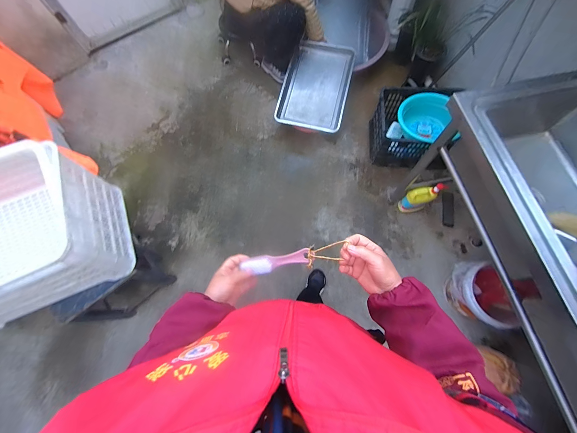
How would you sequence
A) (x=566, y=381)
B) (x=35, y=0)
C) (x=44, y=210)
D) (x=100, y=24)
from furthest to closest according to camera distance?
(x=100, y=24)
(x=35, y=0)
(x=44, y=210)
(x=566, y=381)

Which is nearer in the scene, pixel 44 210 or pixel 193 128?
pixel 44 210

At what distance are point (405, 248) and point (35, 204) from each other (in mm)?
1633

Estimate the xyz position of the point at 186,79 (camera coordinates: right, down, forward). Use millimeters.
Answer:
(-680, -913, 1729)

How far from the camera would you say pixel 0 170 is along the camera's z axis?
840mm

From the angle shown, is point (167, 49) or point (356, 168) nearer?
point (356, 168)

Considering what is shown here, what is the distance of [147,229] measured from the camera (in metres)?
1.460

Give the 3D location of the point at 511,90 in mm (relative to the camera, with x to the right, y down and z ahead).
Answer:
(686, -387, 795)

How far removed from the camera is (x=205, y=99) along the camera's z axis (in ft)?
5.576

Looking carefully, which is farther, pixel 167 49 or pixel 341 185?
pixel 167 49

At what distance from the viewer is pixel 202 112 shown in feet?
5.497

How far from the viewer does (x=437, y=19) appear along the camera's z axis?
1.388m

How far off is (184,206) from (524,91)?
1549 millimetres

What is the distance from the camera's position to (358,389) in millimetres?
188

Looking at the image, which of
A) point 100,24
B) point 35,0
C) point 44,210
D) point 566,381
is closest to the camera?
point 566,381

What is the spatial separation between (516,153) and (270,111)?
4.269 feet

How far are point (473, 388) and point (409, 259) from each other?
1.124m

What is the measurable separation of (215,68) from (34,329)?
1.845 m

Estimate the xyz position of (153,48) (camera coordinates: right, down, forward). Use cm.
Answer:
(-93.8, -116.2, 179.4)

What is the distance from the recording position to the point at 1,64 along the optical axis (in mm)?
1236

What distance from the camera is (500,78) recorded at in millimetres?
1047

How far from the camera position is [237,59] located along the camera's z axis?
1768 millimetres

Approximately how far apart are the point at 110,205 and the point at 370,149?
53.99 inches
